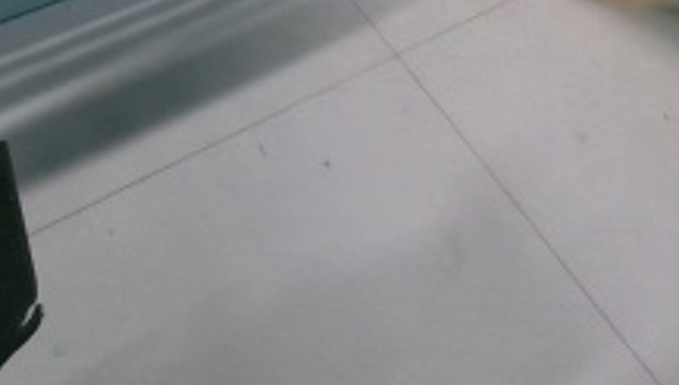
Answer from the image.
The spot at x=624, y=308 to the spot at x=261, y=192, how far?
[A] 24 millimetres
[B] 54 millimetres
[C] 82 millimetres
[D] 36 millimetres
[C] 82 millimetres
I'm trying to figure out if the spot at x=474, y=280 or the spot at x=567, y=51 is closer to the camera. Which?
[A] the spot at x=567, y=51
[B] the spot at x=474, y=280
[B] the spot at x=474, y=280
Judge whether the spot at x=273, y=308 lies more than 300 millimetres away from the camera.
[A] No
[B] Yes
[A] No
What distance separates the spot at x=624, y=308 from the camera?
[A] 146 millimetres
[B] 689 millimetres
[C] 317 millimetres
[A] 146 millimetres
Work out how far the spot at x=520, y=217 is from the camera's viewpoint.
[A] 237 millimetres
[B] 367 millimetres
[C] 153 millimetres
[C] 153 millimetres
